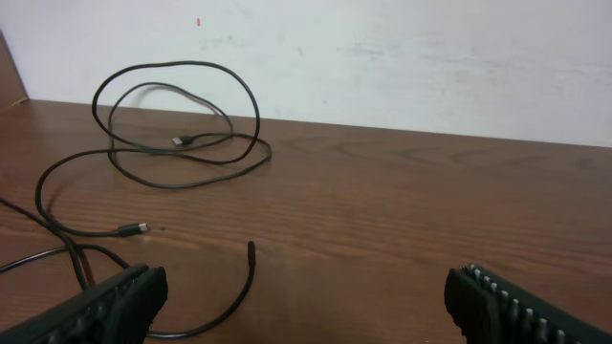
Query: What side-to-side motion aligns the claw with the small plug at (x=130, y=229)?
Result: Left by 18.6 centimetres.
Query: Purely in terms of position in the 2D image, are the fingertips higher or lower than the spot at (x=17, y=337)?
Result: Higher.
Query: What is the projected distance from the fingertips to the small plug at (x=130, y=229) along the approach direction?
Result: 19.3 centimetres.
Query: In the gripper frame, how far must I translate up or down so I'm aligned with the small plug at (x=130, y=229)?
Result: Down by 12.4 centimetres.
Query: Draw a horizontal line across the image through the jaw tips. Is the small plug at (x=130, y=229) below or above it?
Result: Above.
